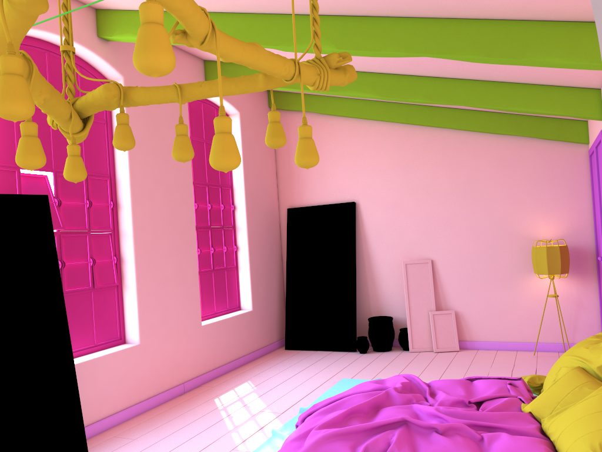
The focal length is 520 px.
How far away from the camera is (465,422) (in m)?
3.45

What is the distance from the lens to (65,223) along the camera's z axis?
499cm

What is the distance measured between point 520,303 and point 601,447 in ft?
14.5

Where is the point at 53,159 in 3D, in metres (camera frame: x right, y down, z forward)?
(-2.33, -0.68, 4.91)

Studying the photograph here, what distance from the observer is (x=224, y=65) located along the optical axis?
6.73m

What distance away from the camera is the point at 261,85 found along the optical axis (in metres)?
2.39

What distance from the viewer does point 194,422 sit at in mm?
5022

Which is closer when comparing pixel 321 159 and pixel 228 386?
pixel 228 386

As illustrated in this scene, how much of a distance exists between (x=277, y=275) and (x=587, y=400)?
18.3 feet

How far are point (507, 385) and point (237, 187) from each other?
4.69 metres

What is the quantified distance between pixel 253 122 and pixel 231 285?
2.49m

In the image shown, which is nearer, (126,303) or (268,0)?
(268,0)

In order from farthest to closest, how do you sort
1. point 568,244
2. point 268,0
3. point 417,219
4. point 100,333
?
point 417,219, point 568,244, point 100,333, point 268,0

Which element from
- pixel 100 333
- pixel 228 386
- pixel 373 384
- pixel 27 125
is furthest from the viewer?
pixel 228 386

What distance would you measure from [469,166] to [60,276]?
17.7 feet

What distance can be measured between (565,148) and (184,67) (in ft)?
16.3

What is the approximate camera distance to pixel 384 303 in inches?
308

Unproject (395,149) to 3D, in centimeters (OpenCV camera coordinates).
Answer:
(140, -122, 770)

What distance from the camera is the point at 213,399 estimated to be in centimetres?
574

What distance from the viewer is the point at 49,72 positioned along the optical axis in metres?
4.93

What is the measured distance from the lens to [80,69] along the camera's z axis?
207 inches

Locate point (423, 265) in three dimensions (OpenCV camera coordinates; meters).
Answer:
(1.76, 0.47, 7.48)

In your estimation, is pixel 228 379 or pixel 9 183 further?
pixel 228 379
